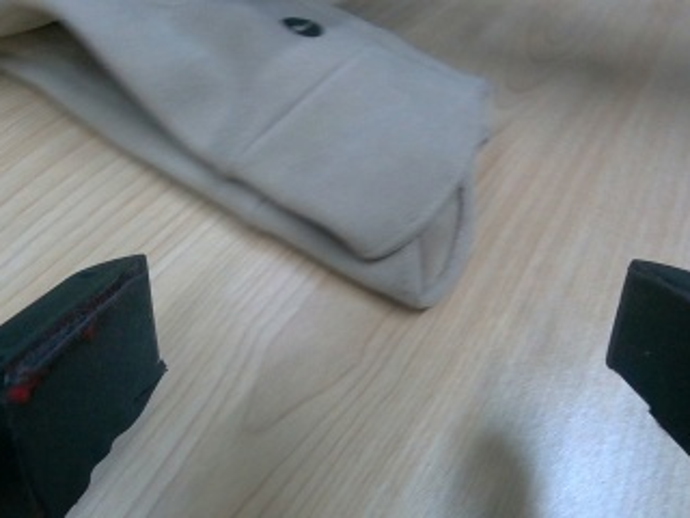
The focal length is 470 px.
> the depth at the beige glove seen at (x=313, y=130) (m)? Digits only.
0.149
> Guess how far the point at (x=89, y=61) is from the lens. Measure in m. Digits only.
0.186
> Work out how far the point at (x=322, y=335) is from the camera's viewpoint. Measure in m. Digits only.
0.130
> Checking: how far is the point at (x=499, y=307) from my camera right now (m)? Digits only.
0.138
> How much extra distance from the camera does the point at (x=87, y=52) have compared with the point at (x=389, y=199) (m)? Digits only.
0.047
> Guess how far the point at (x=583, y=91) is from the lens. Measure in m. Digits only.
0.209
